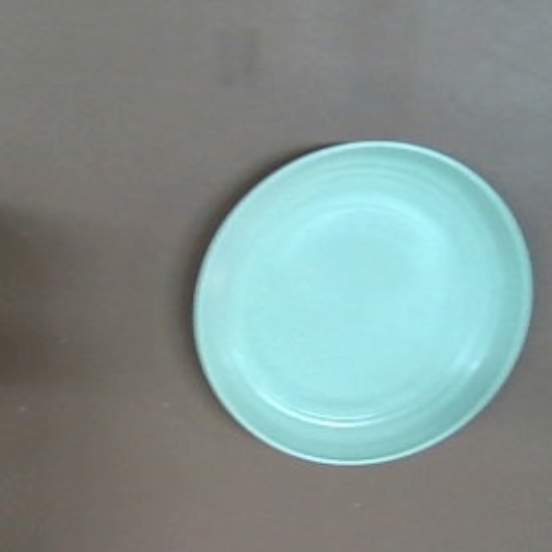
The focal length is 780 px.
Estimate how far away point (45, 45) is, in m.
0.43
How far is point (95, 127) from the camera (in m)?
0.45
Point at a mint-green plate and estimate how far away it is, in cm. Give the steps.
Location: (365, 303)
Edges: (196, 303), (530, 303)
Apparent span = 530 − 196 = 334 px
True span ≈ 20.0 cm
Depth = focal length × true span ÷ apparent span = 780 × 20.0 ÷ 334 = 46.7 cm
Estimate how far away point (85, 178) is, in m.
0.46
